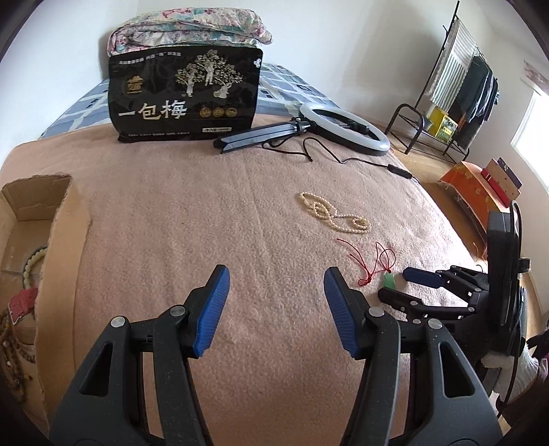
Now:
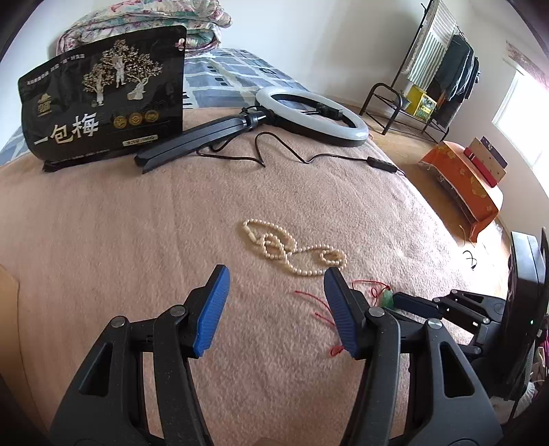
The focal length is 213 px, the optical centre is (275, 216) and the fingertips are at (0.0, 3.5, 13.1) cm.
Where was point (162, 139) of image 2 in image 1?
[236, 131]
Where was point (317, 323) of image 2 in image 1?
[352, 261]
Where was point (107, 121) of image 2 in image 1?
[194, 110]
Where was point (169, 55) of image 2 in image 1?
[248, 69]
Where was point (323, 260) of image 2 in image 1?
[355, 224]
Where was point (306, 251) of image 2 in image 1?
[342, 217]
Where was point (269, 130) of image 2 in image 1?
[313, 136]
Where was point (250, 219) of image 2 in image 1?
[304, 192]
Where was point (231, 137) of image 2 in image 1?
[286, 138]
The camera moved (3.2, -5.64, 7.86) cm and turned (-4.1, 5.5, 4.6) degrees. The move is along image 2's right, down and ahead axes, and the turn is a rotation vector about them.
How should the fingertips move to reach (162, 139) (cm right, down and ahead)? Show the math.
Same point in image 1: (236, 131)
Lens distortion: too large to triangulate
Estimated depth ≈ 22.2 cm
Right of the camera ≈ -13.8 cm
Down from the camera ≈ -9.4 cm
Offset = (right, down, depth) − fingertips = (-13.8, -9.4, 22.2) − (0.0, 3.5, 13.1) = (-13.8, -12.9, 9.1) cm
Would the fingertips close on that exact spot? no
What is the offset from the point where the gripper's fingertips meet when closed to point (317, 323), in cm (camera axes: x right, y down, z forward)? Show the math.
Same point in image 1: (352, 261)
Lens distortion: too large to triangulate
Estimated depth ≈ 15.1 cm
Right of the camera ≈ 3.4 cm
Down from the camera ≈ 8.5 cm
Offset = (right, down, depth) − fingertips = (3.4, 8.5, 15.1) − (0.0, 3.5, 13.1) = (3.4, 5.0, 2.0) cm
Would the fingertips close on that exact spot? no
